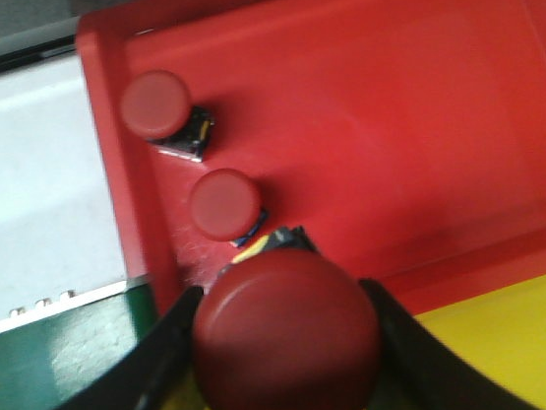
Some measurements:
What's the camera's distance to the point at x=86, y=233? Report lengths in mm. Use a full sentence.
Measured from the camera, the point at x=86, y=233 is 330 mm away.
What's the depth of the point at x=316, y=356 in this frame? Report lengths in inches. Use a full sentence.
The point at x=316, y=356 appears at a camera distance of 3.4 in.
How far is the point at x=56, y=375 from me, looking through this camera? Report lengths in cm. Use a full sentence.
Along the camera's viewing axis, the point at x=56, y=375 is 25.2 cm out.
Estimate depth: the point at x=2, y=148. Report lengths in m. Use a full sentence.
From the viewpoint of this photo, the point at x=2, y=148 is 0.339 m away.
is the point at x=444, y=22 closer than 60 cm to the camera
yes
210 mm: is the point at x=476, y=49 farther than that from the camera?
yes
